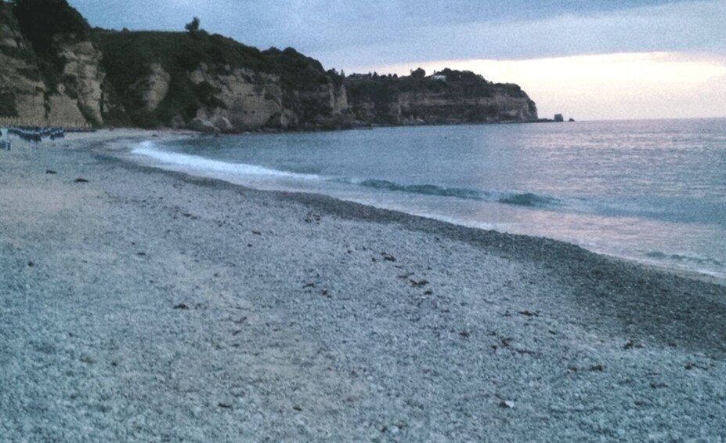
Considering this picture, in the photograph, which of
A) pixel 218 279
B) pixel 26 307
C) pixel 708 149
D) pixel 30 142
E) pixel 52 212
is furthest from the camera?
pixel 708 149

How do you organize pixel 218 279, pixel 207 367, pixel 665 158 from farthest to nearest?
pixel 665 158 → pixel 218 279 → pixel 207 367

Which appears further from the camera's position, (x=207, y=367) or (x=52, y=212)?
(x=52, y=212)

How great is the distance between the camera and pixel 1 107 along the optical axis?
47750 millimetres

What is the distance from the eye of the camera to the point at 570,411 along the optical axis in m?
4.88

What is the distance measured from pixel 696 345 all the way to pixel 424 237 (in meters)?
6.04

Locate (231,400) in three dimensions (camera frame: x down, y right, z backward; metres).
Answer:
(1.34, -0.98, -4.55)

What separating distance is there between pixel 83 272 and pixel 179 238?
9.05 ft

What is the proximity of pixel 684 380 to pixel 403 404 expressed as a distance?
276cm

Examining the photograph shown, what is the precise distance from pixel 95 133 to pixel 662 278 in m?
53.3

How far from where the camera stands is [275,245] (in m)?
10.4

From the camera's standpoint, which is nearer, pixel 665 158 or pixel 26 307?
pixel 26 307

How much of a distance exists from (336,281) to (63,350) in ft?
12.7

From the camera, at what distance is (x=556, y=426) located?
15.1 feet

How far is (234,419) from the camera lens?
428cm

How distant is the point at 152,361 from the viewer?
16.7ft

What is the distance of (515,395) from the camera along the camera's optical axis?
5.10m

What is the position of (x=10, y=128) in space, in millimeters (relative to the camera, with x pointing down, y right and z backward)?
(-5644, -21524, -37188)

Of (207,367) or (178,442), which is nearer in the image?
(178,442)

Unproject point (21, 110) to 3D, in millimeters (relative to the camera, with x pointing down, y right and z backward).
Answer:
(-8988, -27794, -49562)

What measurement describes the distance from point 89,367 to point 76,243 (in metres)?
4.83

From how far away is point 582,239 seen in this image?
47.4 feet

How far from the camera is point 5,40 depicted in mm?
47219
